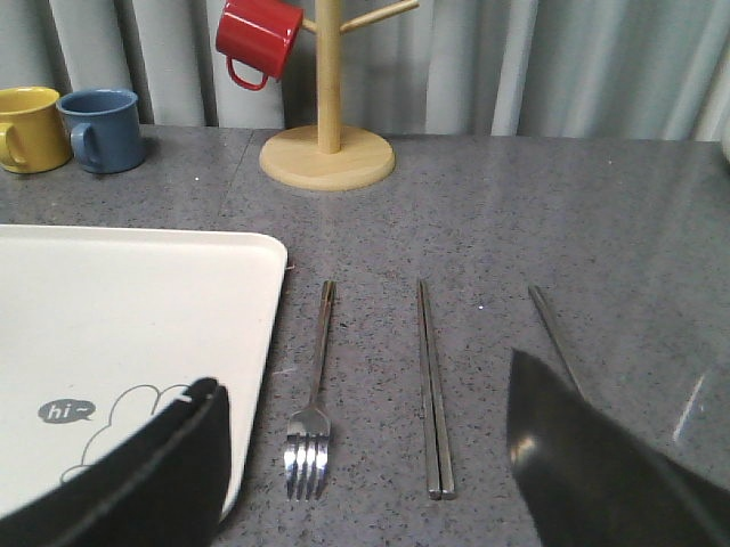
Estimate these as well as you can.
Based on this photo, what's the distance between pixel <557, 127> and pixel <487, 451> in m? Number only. 0.505
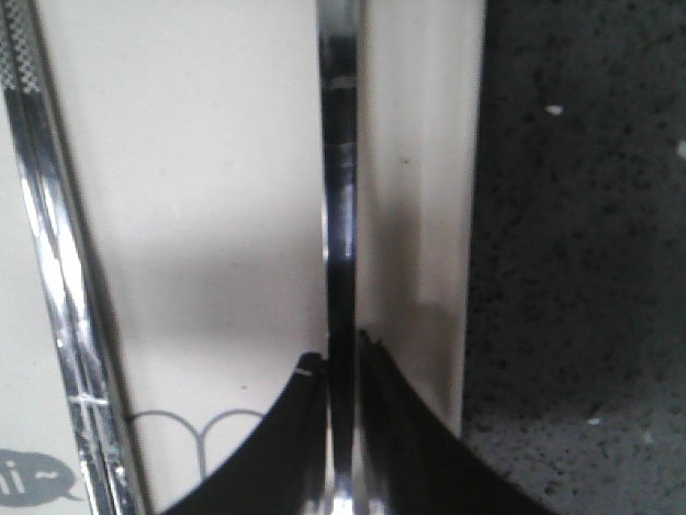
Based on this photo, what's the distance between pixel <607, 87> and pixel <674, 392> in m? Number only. 0.074
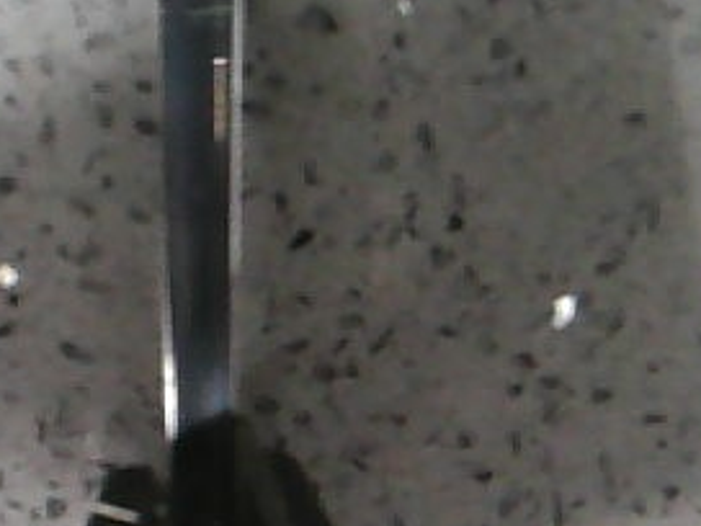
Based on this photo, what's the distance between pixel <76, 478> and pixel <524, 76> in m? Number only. 0.059
